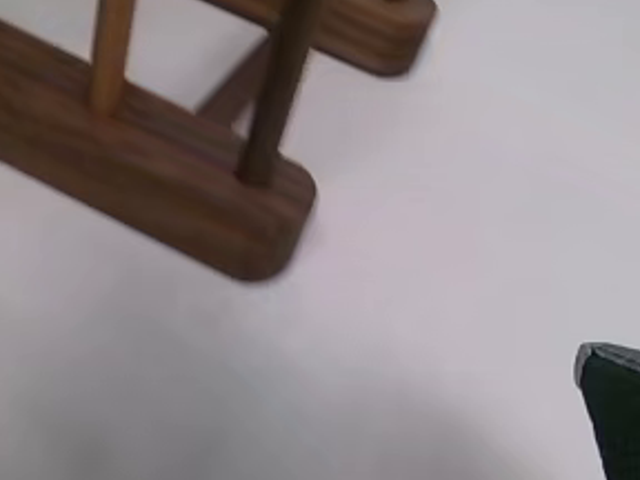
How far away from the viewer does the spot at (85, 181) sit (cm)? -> 19.1 centimetres
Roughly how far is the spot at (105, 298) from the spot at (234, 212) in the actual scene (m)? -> 0.032 metres
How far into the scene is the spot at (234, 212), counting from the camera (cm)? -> 18.4 centimetres
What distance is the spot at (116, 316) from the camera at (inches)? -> 6.8 inches
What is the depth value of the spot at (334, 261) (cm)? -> 20.6 centimetres
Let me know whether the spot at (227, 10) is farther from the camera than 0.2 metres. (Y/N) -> Y
